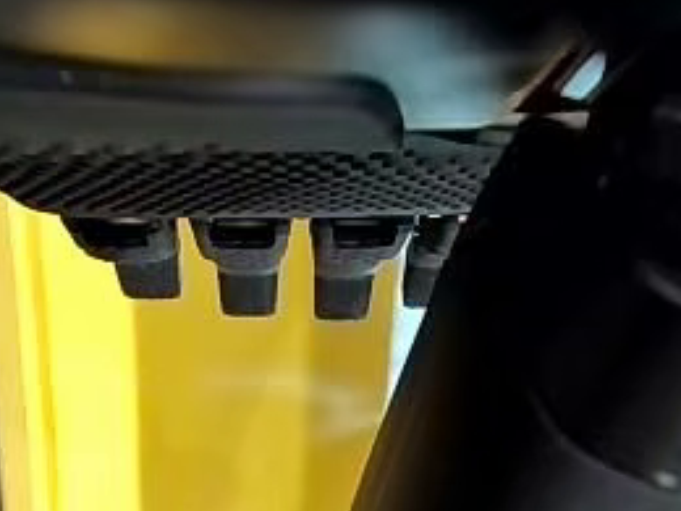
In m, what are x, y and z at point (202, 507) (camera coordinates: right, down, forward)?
(-0.119, 0.220, 0.663)

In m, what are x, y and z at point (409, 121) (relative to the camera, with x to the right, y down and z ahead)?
(0.006, -0.011, 0.071)

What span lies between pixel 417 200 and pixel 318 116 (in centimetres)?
4.2

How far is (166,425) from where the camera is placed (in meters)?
0.615

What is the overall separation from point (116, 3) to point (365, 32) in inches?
0.67

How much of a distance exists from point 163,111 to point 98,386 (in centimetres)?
52.9

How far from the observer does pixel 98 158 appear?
9.1 cm

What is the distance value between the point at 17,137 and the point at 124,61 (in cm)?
1.8

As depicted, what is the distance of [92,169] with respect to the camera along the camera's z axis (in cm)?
9.6

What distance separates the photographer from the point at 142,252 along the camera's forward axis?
0.157m

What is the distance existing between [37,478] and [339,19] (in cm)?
55.4

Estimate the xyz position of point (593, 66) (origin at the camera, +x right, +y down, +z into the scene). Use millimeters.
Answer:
(19, -13, 62)

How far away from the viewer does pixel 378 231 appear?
15.5 cm

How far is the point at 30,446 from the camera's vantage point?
534 mm

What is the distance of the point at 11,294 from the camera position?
52.4 centimetres

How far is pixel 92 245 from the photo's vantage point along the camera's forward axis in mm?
149

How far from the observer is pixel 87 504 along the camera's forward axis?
563mm
